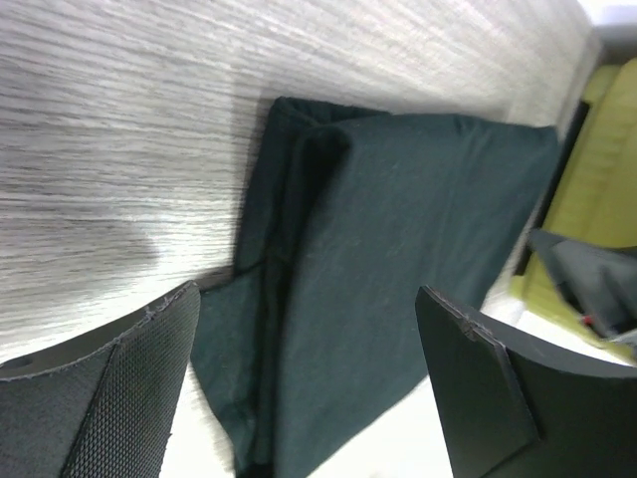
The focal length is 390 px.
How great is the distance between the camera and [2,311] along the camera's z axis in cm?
12.4

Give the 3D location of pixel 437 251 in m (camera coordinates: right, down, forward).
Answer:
(0.084, 0.007, 0.278)

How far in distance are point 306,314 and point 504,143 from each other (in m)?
0.195

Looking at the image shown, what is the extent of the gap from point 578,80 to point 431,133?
14.06 inches

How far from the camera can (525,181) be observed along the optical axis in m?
0.309

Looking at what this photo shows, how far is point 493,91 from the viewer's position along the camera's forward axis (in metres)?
0.302

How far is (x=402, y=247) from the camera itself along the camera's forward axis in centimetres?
23.6

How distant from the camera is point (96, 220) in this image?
0.437 feet

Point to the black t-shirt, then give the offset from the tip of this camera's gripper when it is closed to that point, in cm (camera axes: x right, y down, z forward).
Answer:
(398, 259), offset (5.2, -0.7, 8.9)

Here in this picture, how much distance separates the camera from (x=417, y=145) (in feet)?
0.637

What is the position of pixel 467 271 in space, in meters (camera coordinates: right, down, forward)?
(0.125, 0.026, 0.331)

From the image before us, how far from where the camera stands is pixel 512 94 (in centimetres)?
32.9

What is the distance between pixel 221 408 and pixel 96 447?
14.1 cm

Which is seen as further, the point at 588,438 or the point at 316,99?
the point at 316,99

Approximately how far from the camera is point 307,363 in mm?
206

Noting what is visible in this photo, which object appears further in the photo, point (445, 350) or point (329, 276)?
point (329, 276)

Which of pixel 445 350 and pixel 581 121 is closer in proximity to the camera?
pixel 445 350

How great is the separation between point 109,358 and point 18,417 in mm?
25
